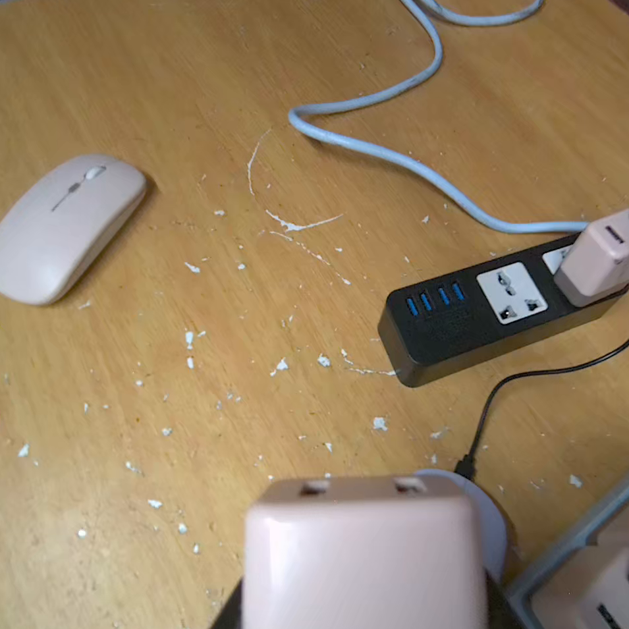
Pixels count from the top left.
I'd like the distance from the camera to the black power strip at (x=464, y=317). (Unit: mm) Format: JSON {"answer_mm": 260}
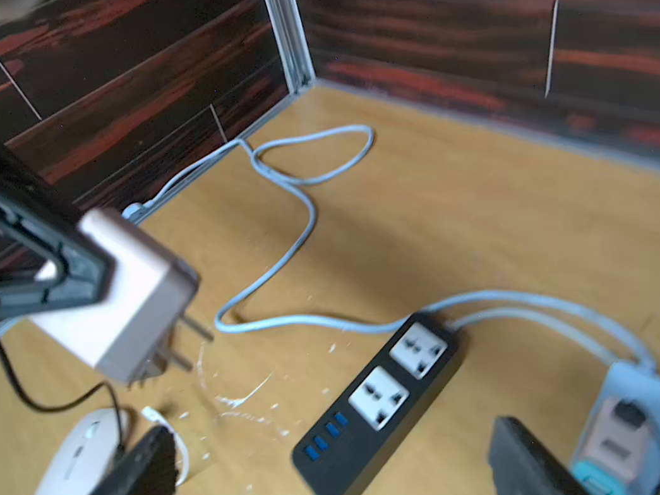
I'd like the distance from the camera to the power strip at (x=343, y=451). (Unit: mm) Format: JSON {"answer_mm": 312}
